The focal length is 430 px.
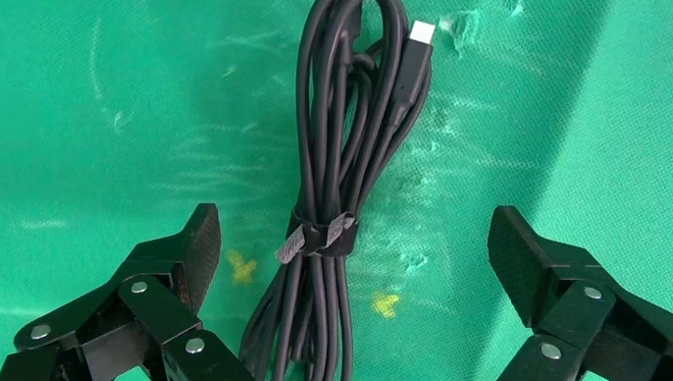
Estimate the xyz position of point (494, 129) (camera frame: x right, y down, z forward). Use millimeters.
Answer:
(61, -24, 164)

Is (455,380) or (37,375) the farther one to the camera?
(455,380)

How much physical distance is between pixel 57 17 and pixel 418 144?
0.14 m

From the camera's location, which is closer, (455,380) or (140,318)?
(140,318)

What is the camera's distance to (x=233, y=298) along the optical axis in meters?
0.18

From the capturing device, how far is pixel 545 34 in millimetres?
158

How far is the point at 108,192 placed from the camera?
16.8 cm

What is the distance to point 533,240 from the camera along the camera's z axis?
13.0 cm

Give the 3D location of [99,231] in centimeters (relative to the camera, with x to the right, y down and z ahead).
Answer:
(-9.6, 1.7, 17.1)

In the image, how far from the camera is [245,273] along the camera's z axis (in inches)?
6.91

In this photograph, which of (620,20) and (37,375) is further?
(620,20)

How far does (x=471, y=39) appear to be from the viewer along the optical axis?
157 millimetres

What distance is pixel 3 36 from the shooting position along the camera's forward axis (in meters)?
0.15

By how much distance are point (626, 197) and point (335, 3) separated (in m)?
0.14

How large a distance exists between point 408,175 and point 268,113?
0.06 meters

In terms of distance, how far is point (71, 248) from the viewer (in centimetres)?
17.2

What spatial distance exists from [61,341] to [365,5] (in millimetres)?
134

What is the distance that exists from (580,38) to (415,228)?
93 millimetres

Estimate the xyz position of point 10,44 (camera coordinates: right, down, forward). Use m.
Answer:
(-0.121, -0.054, 0.156)

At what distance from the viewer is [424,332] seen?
0.597 ft

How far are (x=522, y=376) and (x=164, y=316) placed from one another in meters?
0.07
